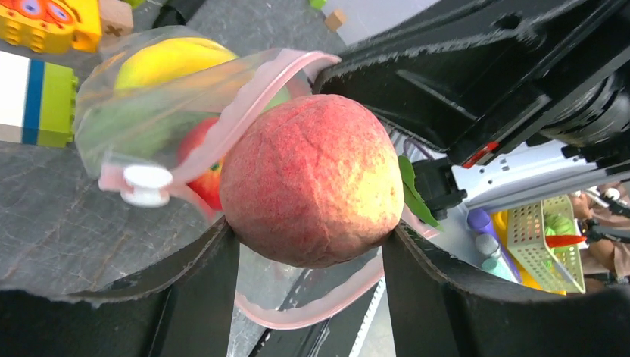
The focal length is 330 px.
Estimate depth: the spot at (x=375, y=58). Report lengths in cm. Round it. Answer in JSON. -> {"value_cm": 13}
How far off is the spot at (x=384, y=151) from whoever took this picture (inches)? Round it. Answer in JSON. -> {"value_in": 4}
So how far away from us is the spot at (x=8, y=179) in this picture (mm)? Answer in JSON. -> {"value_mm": 260}
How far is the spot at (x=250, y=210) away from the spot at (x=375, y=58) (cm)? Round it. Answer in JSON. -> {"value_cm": 8}
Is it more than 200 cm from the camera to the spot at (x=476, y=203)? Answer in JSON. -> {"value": false}
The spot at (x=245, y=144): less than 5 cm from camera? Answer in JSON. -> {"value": false}
